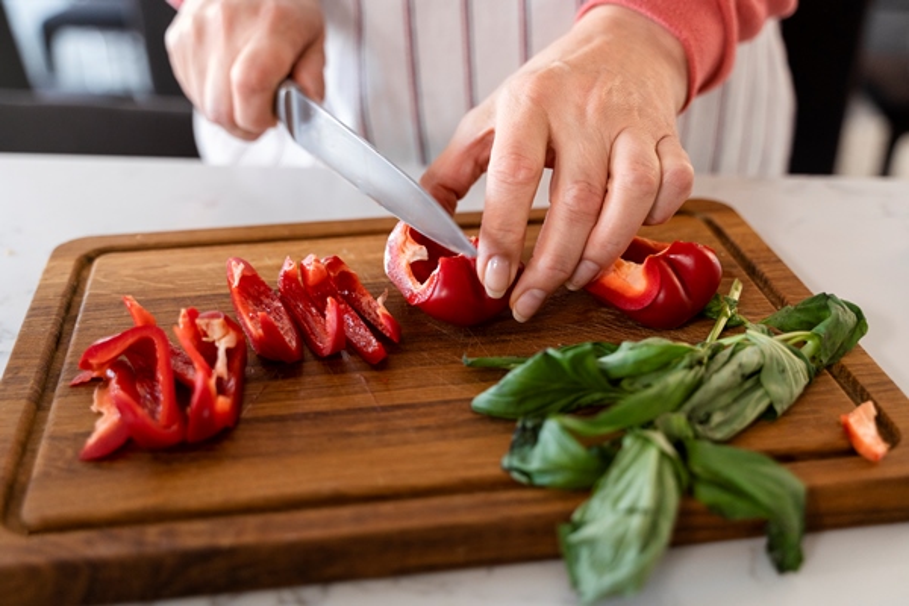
closest to cam between the red bell pepper at [661, 282] and the green basil leaf at [624, 520]? the green basil leaf
I need the actual distance from the red bell pepper at [661, 282] to the green basil leaf at [624, 520], not the on-screen one. 0.156 m
So how far away from us is the kitchen knife in this picture? 0.660 m
